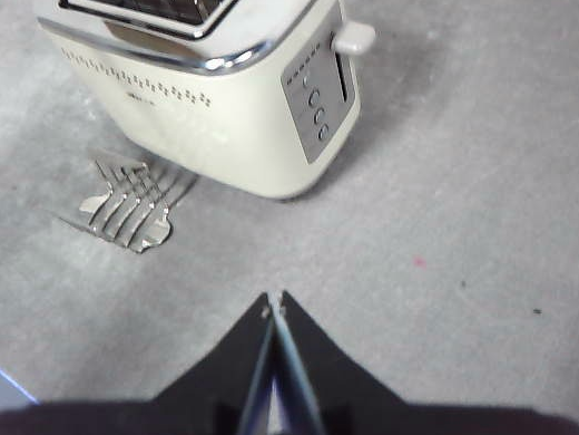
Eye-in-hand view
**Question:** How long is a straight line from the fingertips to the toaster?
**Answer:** 0.247 m.

